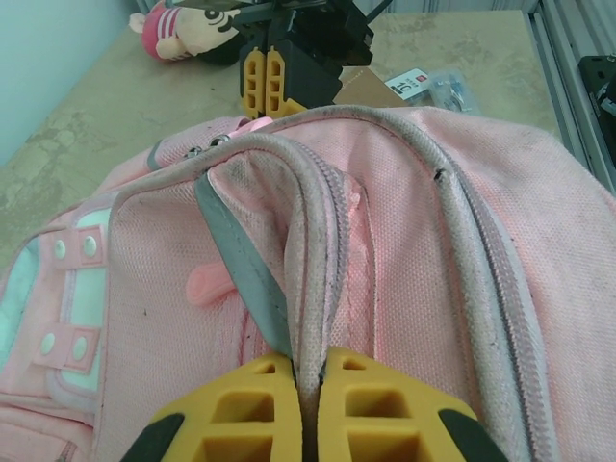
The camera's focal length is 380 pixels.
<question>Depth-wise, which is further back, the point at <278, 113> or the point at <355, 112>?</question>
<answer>Probably the point at <278, 113>.</answer>
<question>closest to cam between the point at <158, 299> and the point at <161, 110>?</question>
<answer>Should be the point at <158, 299>.</answer>
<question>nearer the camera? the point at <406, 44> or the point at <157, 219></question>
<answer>That would be the point at <157, 219>.</answer>
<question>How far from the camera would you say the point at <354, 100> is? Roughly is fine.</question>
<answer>Its depth is about 461 millimetres.</answer>
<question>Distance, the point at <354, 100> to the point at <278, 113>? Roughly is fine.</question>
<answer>The distance is about 221 millimetres.</answer>
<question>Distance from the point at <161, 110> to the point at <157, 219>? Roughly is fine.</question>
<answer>~479 millimetres</answer>
